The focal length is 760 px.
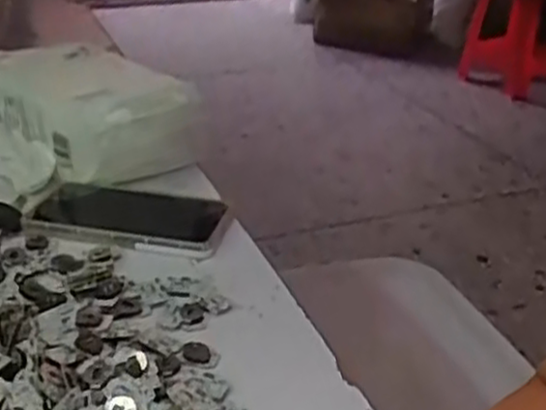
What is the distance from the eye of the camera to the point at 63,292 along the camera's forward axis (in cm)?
53.6

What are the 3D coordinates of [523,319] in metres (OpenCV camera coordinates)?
(0.585, 0.268, 1.811)

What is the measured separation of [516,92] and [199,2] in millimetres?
1101

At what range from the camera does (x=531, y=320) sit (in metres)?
1.807

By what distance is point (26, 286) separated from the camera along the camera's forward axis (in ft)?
1.789

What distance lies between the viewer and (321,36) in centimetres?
280.4

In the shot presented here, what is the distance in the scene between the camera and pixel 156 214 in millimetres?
653

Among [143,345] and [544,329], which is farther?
[544,329]

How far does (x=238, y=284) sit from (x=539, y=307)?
1.459 m

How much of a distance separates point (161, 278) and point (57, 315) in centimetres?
8.3

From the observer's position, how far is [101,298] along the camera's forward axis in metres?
0.537

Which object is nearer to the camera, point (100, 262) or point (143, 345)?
point (143, 345)

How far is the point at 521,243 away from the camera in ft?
6.519

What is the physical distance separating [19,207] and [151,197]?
0.115 meters

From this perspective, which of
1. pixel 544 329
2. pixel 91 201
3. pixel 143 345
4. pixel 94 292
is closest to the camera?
pixel 143 345

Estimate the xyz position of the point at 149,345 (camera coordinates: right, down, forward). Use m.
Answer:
(-0.080, 0.091, 0.494)

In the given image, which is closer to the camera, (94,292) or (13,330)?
(13,330)

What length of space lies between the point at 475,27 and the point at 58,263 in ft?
7.851

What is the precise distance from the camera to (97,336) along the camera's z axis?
1.612 feet

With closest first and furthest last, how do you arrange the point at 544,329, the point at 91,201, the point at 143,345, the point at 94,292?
the point at 143,345
the point at 94,292
the point at 91,201
the point at 544,329

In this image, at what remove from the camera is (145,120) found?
2.134 feet

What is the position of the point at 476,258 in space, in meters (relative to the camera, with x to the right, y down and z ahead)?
(0.514, 0.136, 1.951)

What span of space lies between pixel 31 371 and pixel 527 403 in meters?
0.274
